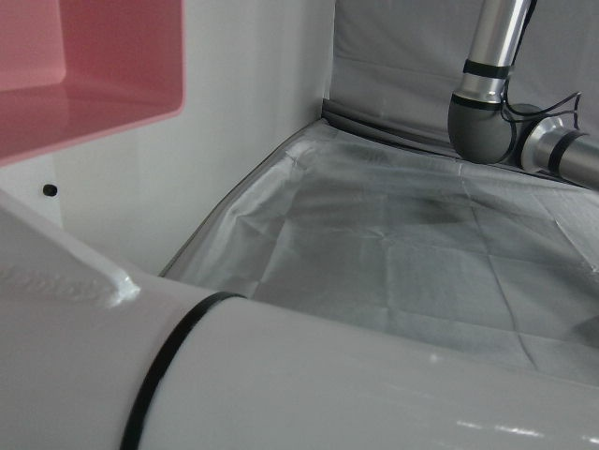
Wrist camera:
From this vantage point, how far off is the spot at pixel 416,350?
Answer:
19.7 centimetres
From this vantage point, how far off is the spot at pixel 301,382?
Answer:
17.5 centimetres
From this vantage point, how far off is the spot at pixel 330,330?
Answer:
20.3 centimetres
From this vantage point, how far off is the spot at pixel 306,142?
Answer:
104.3 centimetres
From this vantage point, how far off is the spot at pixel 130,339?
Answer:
18.2 centimetres
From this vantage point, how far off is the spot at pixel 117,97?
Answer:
31.4 centimetres
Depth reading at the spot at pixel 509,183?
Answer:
109.9 centimetres
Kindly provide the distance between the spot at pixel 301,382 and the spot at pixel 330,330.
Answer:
3.4 centimetres
